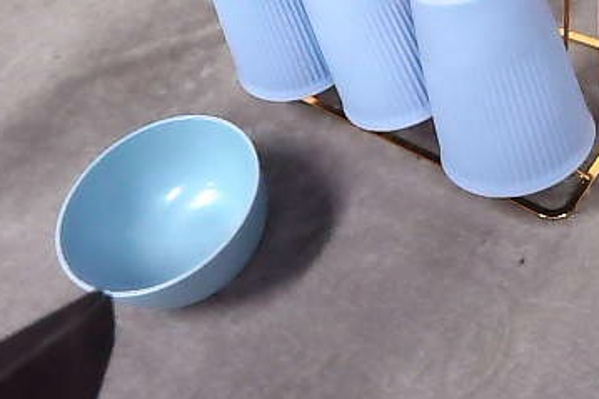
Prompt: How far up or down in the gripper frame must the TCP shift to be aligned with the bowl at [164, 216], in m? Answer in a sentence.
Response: The up/down offset of the bowl at [164, 216] from the tool axis, in gripper coordinates, is 0.145 metres down.

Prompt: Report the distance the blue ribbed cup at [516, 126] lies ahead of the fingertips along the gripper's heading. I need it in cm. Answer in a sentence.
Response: Measured along the approach axis, the fingertips are short of the blue ribbed cup at [516, 126] by 22.0 centimetres.

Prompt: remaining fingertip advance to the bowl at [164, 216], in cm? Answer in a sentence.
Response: For the fingertips to be even with the bowl at [164, 216], the arm must advance 31.0 centimetres.

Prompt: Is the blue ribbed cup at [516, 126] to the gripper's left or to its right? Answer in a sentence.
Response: For alignment with the blue ribbed cup at [516, 126], the direction of travel is right.

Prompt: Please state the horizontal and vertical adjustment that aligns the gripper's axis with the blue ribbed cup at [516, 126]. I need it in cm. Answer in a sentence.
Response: The sideways and vertical offset from the gripper's axis to the blue ribbed cup at [516, 126] is 5.8 centimetres to the right and 5.1 centimetres down.

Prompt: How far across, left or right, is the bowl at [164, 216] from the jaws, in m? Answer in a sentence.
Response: I need to move sideways to line up with the bowl at [164, 216], and the move is 0.140 metres to the left.

